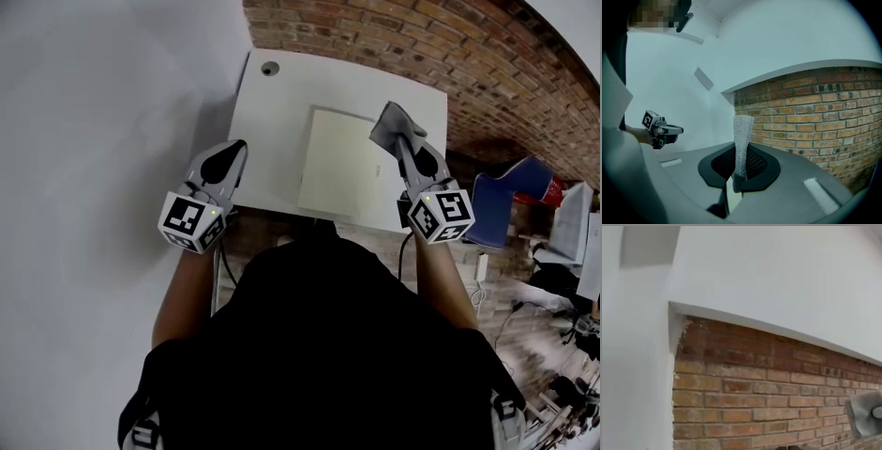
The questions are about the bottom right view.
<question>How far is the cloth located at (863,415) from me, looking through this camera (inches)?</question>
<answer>8.3 inches.</answer>
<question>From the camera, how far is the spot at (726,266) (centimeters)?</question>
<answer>49.4 centimeters.</answer>
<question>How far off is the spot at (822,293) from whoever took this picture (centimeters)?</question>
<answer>61.0 centimeters.</answer>
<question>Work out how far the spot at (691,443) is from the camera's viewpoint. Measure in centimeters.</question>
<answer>44.8 centimeters.</answer>
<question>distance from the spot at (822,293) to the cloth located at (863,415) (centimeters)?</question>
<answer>55.4 centimeters.</answer>
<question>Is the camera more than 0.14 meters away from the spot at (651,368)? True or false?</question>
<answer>True.</answer>
